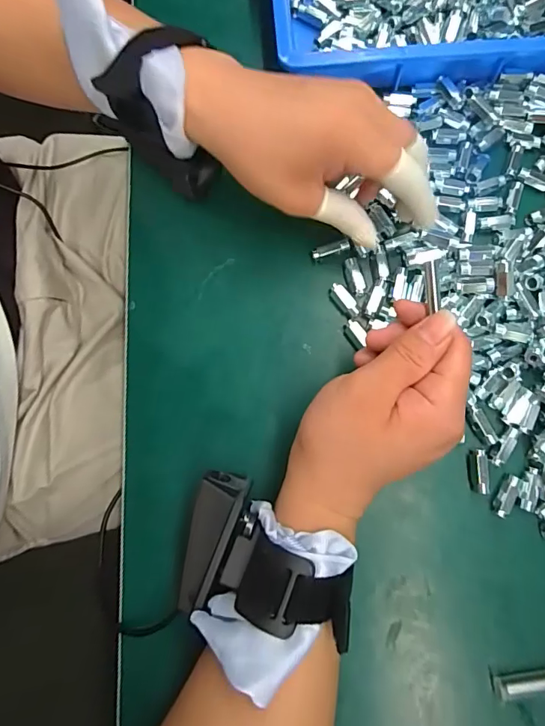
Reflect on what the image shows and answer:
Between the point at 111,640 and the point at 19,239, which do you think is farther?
the point at 111,640

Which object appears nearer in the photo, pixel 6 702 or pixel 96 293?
pixel 96 293

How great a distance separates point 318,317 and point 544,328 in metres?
0.157

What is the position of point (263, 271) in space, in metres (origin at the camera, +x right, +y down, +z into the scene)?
(-0.004, -0.071, 0.321)

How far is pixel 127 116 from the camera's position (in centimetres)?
25.9

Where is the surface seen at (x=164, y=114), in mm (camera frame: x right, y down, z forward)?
(-59, -141, 242)

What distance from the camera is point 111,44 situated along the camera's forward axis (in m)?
0.239

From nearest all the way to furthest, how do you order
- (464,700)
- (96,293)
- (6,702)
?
1. (464,700)
2. (96,293)
3. (6,702)

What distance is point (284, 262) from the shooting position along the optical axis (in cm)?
31.9

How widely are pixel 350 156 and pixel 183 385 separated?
0.601 feet

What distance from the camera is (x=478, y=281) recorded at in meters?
0.293

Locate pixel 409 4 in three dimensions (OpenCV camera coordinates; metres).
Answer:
(0.109, -0.291, 0.308)

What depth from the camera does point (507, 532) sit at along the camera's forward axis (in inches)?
11.52

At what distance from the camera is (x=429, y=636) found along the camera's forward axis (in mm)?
289

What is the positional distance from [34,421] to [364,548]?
307 millimetres

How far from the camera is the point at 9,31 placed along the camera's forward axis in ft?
0.926

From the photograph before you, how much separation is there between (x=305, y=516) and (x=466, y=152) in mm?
284

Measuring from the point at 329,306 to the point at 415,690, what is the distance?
0.241 meters

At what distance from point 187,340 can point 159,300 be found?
35 millimetres

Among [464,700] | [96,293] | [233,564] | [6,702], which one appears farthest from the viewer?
[6,702]

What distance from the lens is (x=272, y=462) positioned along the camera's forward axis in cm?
29.8

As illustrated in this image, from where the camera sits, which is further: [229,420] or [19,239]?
[19,239]

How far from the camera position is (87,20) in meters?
0.233
